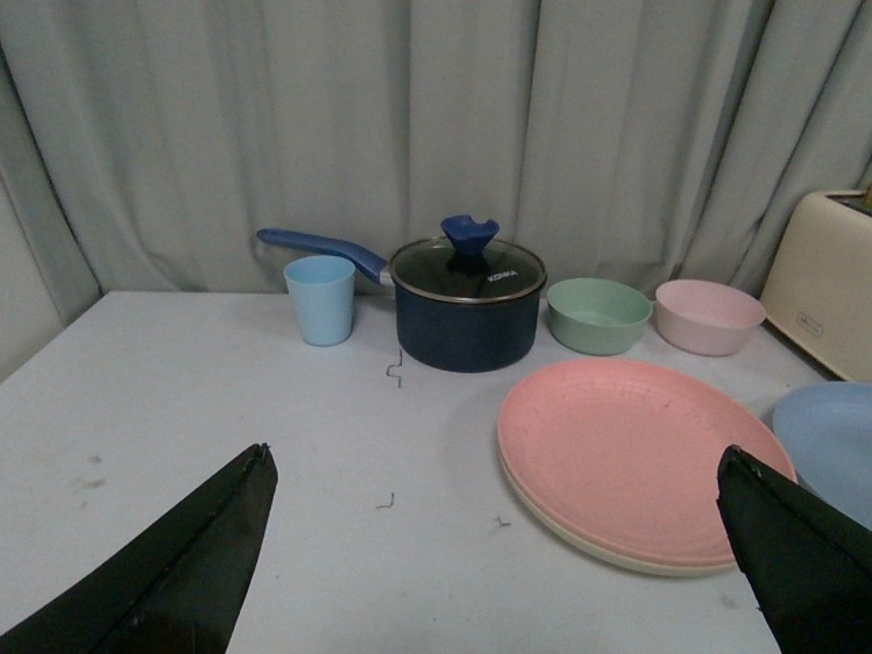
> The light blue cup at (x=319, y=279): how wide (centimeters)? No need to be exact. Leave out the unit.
6
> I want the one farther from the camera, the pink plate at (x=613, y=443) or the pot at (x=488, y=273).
pot
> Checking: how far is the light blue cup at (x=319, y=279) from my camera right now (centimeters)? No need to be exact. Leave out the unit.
62
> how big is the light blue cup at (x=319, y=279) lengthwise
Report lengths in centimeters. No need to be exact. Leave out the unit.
10
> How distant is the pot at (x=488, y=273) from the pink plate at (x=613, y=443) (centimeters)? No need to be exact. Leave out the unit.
21
